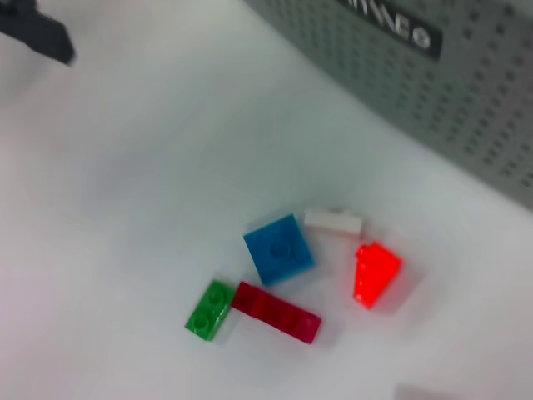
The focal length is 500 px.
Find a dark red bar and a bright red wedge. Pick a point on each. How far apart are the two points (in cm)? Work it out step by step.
Dark red bar: pixel (276, 312), depth ≈ 27.6 cm
Bright red wedge: pixel (375, 272), depth ≈ 26.9 cm
Difference across the image ≈ 5.7 cm
Depth difference = 27.6 - 26.9 = 0.7 cm
Straight-line distance = sqrt(difference across the image^2 + depth difference^2) = sqrt(5.7^2 + 0.7^2) = 5.7 cm
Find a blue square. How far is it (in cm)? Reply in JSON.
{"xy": [279, 248], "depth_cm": 28.3}
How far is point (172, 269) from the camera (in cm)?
30.0
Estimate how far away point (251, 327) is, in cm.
28.3
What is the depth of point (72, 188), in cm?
32.7
